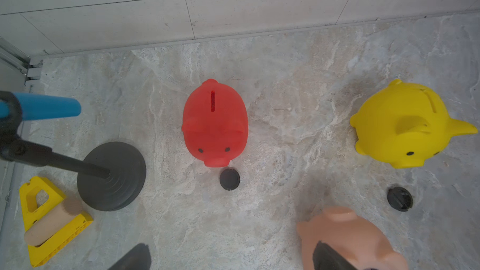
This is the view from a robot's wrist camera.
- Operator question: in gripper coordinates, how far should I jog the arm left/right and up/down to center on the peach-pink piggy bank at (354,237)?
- The alignment correction needed for the peach-pink piggy bank at (354,237) in gripper coordinates is 13.8 centimeters to the right and 8.7 centimeters down.
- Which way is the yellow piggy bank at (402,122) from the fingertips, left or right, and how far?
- Roughly 22.8 centimeters to the right for the yellow piggy bank at (402,122).
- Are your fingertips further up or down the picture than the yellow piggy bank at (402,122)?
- The fingertips are further down in the picture.
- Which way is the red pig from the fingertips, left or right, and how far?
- Roughly 2.4 centimeters to the left for the red pig.
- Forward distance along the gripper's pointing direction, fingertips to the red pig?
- 16.4 centimeters along the approach axis.
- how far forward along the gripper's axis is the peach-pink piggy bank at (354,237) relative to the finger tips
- 7.3 centimeters along the approach axis.
